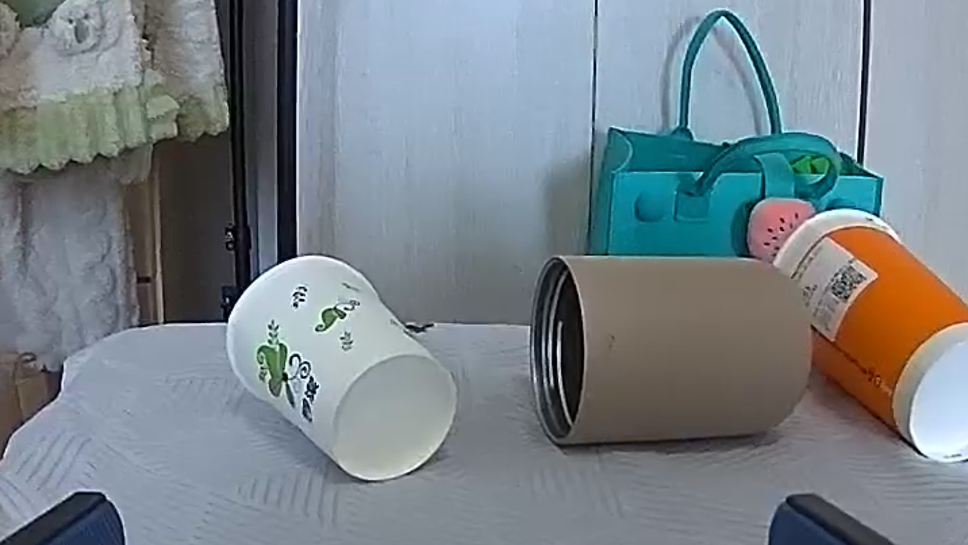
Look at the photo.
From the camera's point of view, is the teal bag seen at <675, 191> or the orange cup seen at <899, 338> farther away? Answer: the teal bag
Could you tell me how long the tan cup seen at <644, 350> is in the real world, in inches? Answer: 4.6 inches
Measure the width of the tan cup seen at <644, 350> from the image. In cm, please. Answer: 7.1 centimeters
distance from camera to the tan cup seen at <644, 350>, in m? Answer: 0.368 meters
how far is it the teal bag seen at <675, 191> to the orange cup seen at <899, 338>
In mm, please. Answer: 566 millimeters
